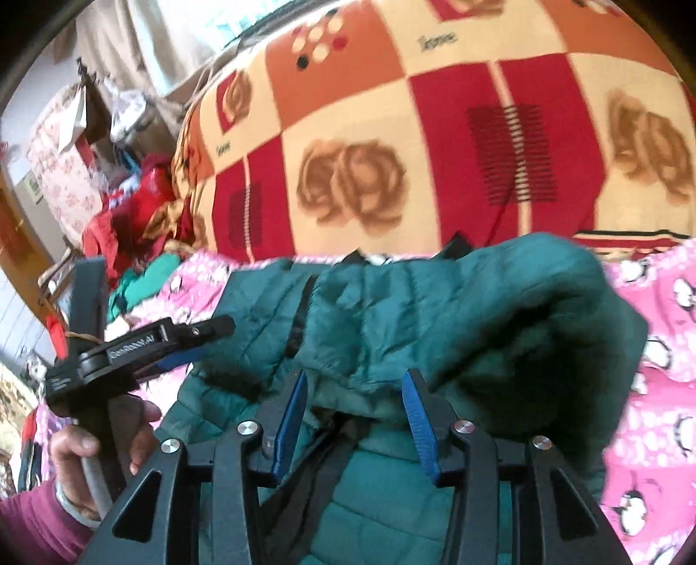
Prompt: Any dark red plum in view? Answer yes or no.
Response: No.

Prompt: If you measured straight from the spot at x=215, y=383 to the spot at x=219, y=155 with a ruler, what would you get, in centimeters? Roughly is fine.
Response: 55 centimeters.

